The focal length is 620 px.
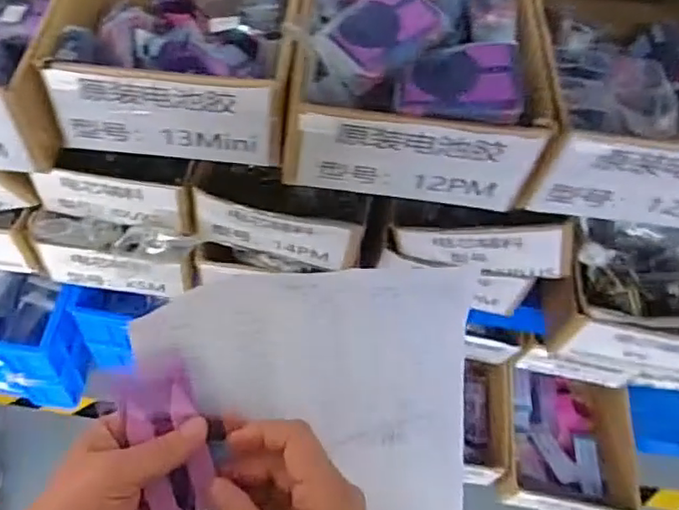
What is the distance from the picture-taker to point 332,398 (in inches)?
16.28

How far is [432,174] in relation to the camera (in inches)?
22.65

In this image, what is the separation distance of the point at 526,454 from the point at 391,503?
953 mm

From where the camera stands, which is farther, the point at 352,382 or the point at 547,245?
the point at 547,245

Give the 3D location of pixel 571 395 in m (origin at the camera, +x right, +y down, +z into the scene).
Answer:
(0.473, 0.283, 1.409)

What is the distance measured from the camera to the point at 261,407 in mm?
392

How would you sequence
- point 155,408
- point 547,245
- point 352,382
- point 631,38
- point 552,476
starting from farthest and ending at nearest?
point 552,476 > point 547,245 > point 631,38 > point 352,382 > point 155,408

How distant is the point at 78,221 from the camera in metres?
0.816

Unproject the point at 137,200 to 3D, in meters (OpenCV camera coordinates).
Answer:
(-0.266, -0.072, 0.791)

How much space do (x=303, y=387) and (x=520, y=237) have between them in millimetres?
496

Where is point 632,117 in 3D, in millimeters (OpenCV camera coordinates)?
(259, -126, 584)

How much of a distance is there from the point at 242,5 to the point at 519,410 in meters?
1.010

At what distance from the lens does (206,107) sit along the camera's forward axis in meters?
0.530

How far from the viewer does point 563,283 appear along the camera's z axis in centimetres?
90.6

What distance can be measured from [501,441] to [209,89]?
3.316 feet

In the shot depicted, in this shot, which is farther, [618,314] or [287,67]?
[618,314]

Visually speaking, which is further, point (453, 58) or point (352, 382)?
point (453, 58)

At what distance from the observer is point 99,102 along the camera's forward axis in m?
0.532

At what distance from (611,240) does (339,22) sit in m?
0.568

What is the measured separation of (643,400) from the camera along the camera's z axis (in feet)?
5.811

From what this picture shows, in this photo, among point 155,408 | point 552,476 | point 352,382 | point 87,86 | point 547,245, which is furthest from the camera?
point 552,476

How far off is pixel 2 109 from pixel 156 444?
32.9 centimetres

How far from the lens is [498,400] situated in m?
1.320
